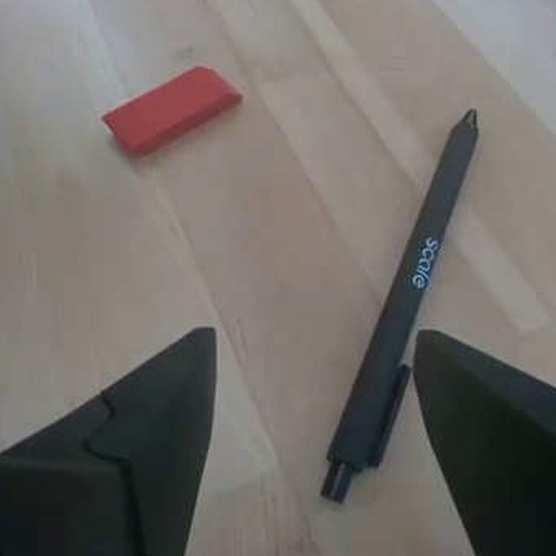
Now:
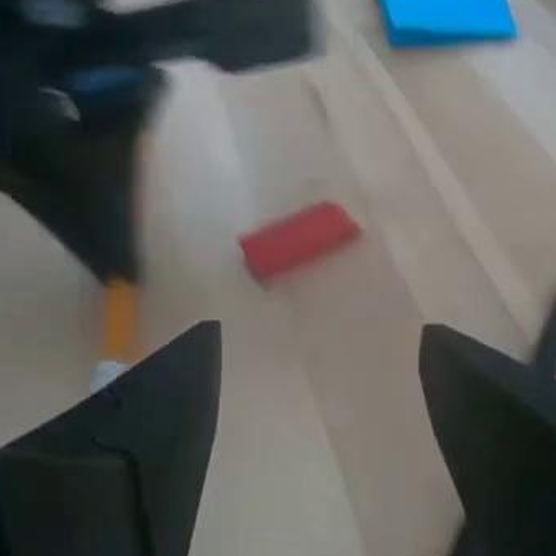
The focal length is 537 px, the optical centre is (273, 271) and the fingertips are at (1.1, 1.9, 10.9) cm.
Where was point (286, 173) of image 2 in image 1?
[153, 40]
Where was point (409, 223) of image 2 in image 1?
[291, 85]
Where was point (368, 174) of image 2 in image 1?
[243, 34]
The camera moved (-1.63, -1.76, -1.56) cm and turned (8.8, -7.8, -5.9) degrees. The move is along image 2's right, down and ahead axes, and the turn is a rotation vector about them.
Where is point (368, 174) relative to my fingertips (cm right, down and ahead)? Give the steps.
In image 1: (243, 34)
Lens distortion: small
Without the rotation = (243, 34) rotated by (-8.8, 7.8, 5.9) degrees = (335, 128)
Disparity in y = 128 - 174 = -46 px
Pixels from centre = 128 - 271 = -143 px
Depth = (focal length * move down - pixels from centre * move ahead) / disparity = (537 * (-1.76) - (-143) * (-1.56)) / (-46) = (-945.12 - 223.08) / (-46) = -1168.2 / (-46) = 25.4 cm
Right of the camera = (x - centre x) * depth / focal length = (368 - 273) * 25.4 / 537 = 4.5 cm
Down from the camera = (y - centre y) * depth / focal length = (174 - 271) * 25.4 / 537 = -4.6 cm
From the fingertips = (right, down, depth) - fingertips = (4.5, -4.6, 25.4) - (1.1, 1.9, 10.9) = (3.4, -6.5, 14.5) cm
Between the fingers? no
